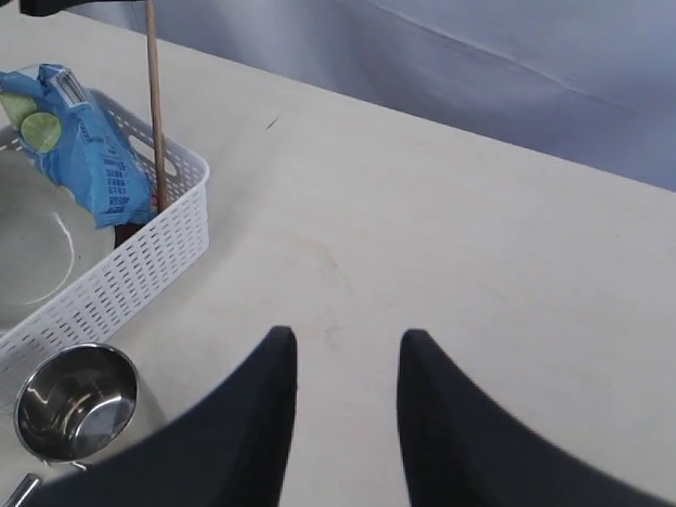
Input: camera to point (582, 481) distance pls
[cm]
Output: about 6.4 centimeters
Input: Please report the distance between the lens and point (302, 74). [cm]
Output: about 88.9 centimeters
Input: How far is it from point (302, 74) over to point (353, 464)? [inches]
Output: about 27.2 inches
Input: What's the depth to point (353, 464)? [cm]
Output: about 36.3 centimeters
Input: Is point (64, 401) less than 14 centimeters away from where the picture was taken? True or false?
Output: false
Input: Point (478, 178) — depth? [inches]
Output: about 20.1 inches
